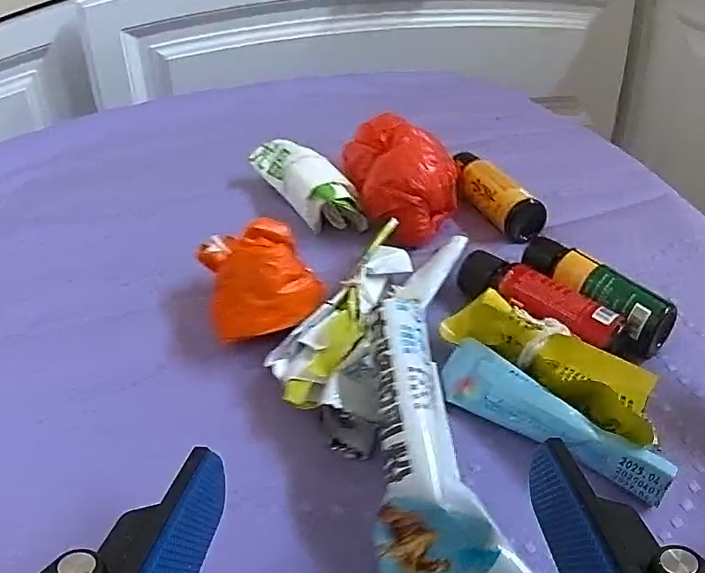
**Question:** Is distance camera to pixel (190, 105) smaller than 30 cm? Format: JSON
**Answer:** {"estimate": false}

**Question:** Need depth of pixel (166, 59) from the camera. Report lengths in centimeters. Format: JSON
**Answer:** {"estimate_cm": 57.2}

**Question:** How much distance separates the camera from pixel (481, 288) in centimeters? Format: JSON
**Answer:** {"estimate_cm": 20.4}

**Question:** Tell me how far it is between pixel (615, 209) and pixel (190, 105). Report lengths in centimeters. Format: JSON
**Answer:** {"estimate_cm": 33.1}

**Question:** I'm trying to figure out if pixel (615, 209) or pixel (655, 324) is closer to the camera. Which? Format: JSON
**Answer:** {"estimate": "pixel (655, 324)"}

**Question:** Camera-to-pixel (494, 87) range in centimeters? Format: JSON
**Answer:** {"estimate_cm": 44.2}

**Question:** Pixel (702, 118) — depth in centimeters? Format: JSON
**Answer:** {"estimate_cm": 64.1}

